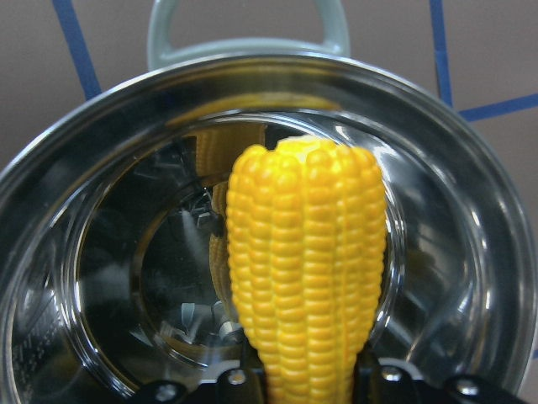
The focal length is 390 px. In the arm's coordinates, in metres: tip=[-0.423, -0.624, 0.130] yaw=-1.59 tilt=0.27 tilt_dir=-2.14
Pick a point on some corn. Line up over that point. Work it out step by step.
Corn: pixel (305, 209)
Spot straight below the gripper: (248, 242)
Error right in the picture ~ -0.010 m (measured parallel to the ground, though from here the point appears right of the landing spot)
Error up in the picture ~ 0.066 m
Picture right, in the arm's axes = (cos(yaw), sin(yaw)) = (cos(-1.59), sin(-1.59)) = (-0.019, -1.000)
Picture up, in the arm's axes = (-sin(yaw), cos(yaw)) = (1.000, -0.019)
Move = error right * picture right + error up * picture up = -0.010 * (-0.019, -1.000) + 0.066 * (1.000, -0.019) = (0.066, 0.009) m
Goal = tip + move = (-0.423, -0.624) + (0.066, 0.009) = (-0.357, -0.615) m
Length of the move = sqrt(0.066**2 + 0.009**2) = 0.067 m
Lined up to begin with (within 0.02 m)? 0.067 >= 0.02, so no
